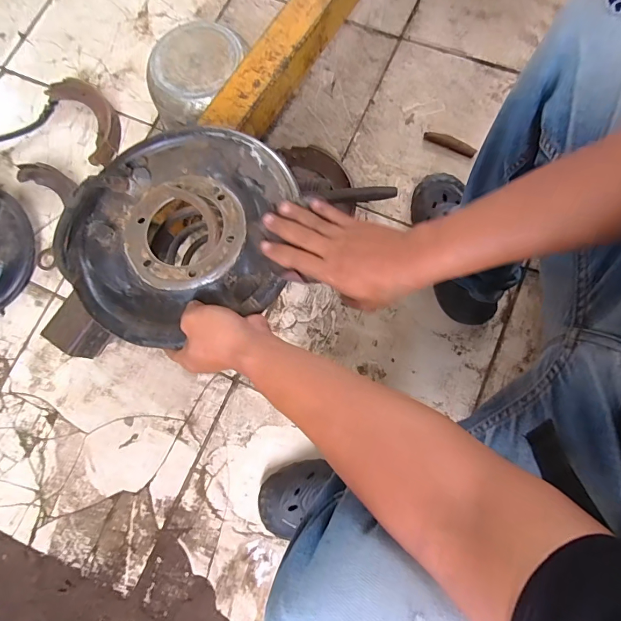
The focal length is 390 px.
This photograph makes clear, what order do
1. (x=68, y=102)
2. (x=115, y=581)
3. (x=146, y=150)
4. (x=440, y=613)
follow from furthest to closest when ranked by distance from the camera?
1. (x=68, y=102)
2. (x=115, y=581)
3. (x=146, y=150)
4. (x=440, y=613)

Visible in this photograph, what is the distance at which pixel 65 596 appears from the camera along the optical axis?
0.644m

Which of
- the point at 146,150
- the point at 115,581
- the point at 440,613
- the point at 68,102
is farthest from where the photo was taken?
the point at 68,102

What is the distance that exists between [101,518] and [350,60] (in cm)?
101.5

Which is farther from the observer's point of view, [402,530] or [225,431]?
[225,431]

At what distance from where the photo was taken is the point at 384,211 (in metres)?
0.762

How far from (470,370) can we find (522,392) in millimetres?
348

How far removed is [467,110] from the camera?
79.8cm

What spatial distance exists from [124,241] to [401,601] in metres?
0.428

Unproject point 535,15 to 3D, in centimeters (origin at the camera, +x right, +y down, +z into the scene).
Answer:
(47.5, -62.2, 81.7)

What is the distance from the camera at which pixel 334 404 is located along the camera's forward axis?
0.948 ft

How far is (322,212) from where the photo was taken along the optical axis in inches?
16.51

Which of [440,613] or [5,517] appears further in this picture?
[5,517]

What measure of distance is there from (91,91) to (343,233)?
732 mm

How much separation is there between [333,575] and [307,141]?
30.14 inches

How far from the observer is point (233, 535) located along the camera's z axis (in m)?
0.654

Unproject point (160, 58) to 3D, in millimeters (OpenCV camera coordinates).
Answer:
(-268, -450, 691)

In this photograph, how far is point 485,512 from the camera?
21.6cm

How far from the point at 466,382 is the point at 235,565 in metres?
0.498

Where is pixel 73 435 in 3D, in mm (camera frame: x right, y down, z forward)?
(-428, 225, 699)

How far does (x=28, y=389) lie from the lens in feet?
2.368

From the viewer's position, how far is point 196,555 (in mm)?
652
